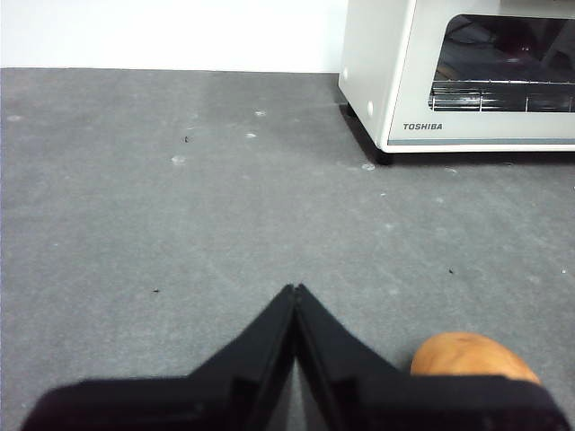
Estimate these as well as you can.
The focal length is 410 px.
Input: Does the oven at x=467, y=75 sit on the left-hand side of the gripper in this picture?
Output: no
Input: After going 50 cm forward, am I still short of the oven at x=467, y=75?
Output: no
